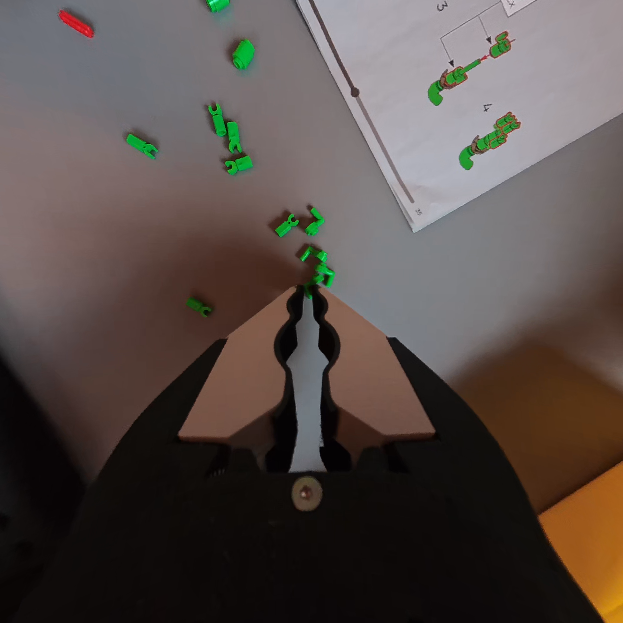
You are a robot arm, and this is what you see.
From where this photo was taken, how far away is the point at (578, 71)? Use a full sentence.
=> Seen from the camera, the point at (578, 71) lies at a depth of 14.4 centimetres.
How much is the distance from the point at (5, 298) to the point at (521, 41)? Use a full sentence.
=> In the real scene, the point at (5, 298) and the point at (521, 41) are separated by 32.1 centimetres, point to point.
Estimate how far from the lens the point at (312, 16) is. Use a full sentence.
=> In this image, the depth of the point at (312, 16) is roughly 13.7 centimetres.
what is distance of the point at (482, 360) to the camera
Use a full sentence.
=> The distance from the camera to the point at (482, 360) is 16.3 centimetres.
